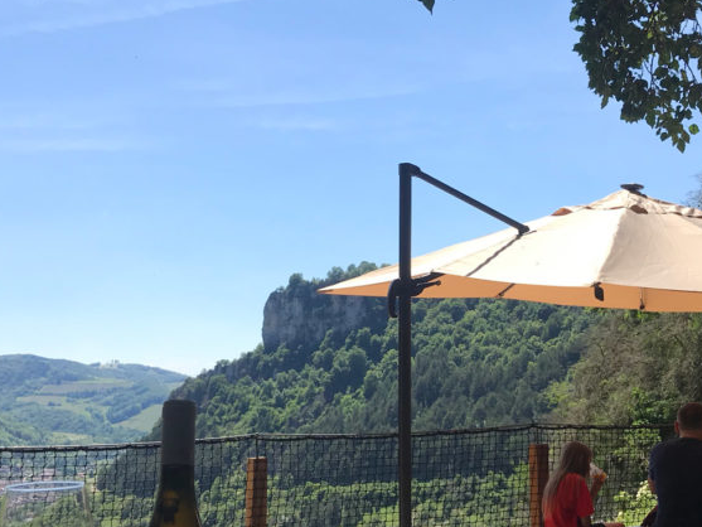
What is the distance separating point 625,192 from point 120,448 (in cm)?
324

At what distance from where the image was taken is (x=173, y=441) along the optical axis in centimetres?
97

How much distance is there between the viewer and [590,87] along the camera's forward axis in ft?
23.7

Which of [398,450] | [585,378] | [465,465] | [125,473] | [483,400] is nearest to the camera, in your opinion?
[398,450]

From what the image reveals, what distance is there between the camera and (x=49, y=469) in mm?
5878

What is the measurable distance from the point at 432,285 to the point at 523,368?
153ft

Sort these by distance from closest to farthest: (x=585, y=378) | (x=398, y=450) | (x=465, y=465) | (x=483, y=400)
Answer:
(x=398, y=450)
(x=465, y=465)
(x=585, y=378)
(x=483, y=400)

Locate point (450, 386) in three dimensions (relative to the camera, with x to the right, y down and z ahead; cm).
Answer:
(598, 738, 5434)

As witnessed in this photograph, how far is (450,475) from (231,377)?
63536mm

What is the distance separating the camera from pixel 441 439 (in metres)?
7.20

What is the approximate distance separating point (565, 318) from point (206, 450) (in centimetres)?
4866

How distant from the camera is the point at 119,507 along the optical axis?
659 centimetres

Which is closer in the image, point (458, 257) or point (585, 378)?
point (458, 257)

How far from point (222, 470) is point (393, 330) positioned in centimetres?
5084

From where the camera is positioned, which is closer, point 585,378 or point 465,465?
point 465,465

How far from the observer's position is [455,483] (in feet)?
24.2

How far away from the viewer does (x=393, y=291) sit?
445 centimetres

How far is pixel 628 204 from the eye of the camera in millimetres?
4874

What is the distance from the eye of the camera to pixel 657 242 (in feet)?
14.5

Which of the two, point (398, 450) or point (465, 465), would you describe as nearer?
point (398, 450)

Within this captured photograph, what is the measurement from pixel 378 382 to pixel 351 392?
296 cm

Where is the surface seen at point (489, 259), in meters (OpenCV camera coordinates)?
(0.71, -0.02, 4.62)

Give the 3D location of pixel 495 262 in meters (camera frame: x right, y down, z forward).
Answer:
(0.73, 0.00, 4.56)
